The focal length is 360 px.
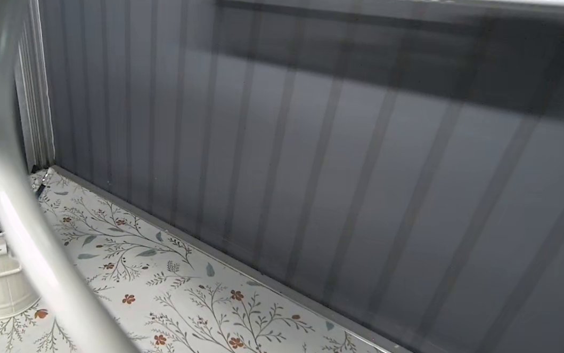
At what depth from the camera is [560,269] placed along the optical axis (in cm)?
41.6

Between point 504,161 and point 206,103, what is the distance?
34.4cm

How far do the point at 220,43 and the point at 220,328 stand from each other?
0.345 m

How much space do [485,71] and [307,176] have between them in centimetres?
19.9

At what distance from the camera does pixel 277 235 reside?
538 millimetres

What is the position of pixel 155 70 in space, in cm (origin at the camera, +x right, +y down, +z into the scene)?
(-20.3, -15.8, 54.7)

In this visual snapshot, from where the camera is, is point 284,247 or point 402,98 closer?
point 402,98

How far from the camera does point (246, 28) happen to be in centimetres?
46.9

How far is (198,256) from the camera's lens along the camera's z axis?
1.745ft

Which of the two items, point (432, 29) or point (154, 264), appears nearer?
point (432, 29)

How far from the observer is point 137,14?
53.1 centimetres

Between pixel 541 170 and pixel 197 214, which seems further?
pixel 197 214

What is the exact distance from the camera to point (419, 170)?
0.438 meters

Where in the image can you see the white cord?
(21, 239)

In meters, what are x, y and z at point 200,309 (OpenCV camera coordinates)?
(-0.106, 0.159, 0.443)

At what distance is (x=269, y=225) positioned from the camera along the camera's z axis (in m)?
0.540

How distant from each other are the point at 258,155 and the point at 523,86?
27.4 cm

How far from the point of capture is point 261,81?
482mm
